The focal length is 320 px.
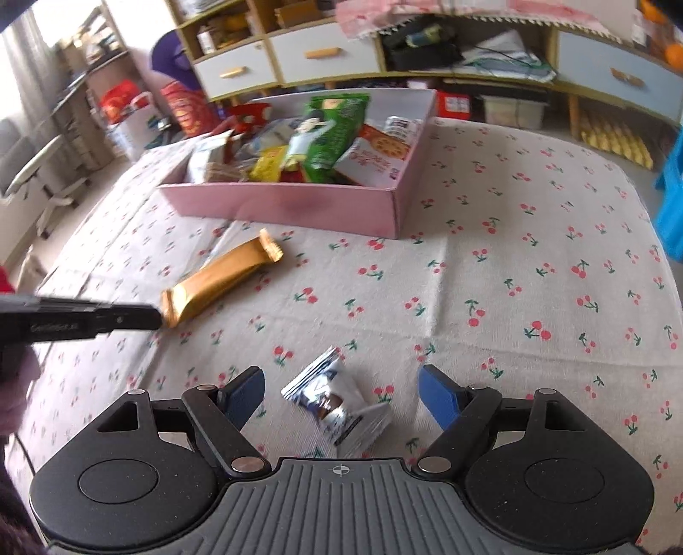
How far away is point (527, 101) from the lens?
0.706 metres

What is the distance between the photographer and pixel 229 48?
85.8cm

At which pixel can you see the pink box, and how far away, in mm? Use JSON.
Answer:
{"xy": [278, 209], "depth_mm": 246}

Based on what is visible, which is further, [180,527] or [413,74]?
[413,74]

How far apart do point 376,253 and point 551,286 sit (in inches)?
4.84

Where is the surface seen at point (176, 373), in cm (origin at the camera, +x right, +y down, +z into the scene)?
(-11.7, 5.5, 19.8)

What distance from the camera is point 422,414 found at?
152 mm

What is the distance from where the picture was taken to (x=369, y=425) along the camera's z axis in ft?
0.475

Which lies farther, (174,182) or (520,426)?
(174,182)

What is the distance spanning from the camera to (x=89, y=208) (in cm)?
137.2

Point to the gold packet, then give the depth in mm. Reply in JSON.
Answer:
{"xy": [222, 278], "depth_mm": 224}

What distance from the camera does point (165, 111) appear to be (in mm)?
1368

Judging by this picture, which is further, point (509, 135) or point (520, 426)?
point (509, 135)

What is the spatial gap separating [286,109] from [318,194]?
0.763 ft

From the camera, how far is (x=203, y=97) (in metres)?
1.182

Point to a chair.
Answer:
[34, 169]

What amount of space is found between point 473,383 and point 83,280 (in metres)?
0.430

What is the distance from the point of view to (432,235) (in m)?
0.220

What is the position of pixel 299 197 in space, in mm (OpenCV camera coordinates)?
(-32, -71, 226)

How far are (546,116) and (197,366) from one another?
1.204 m

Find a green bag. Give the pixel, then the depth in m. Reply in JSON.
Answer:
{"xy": [329, 132], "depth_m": 0.218}

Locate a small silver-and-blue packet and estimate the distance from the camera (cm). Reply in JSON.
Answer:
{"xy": [337, 406], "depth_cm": 14.6}
